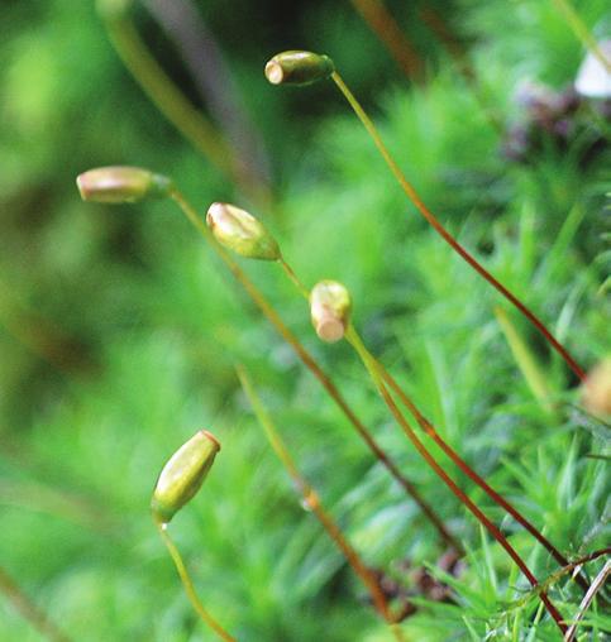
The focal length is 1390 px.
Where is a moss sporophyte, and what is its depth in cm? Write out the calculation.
Pixel: (328, 71)
Opposite edges: (287, 53), (583, 379)
Size in the image = sqrt((583 - 287)^2 + (379 - 53)^2) = 440 px
True size ≈ 2.1 cm
Distance from the camera = focal length * true size / size in the image = 1390 * 2.1 / 440 = 6.6 cm
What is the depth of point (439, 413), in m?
0.08
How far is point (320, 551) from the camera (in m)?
0.09
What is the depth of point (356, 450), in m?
0.09
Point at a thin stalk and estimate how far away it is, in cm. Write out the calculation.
Pixel: (314, 370)
Opposite edges: (175, 191), (458, 550)
Size in the image = sqrt((458 - 175)^2 + (550 - 191)^2) = 457 px
True size ≈ 2.4 cm
Distance from the camera = focal length * true size / size in the image = 1390 * 2.4 / 457 = 7.3 cm
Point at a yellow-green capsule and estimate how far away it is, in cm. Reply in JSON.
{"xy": [122, 185], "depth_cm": 7.2}
